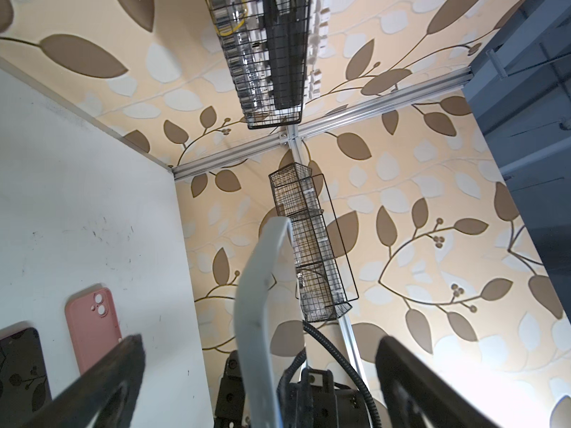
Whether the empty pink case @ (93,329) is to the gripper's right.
No
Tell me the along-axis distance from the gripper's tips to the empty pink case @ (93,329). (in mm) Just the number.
193
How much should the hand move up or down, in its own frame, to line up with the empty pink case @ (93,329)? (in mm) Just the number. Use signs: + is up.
-230
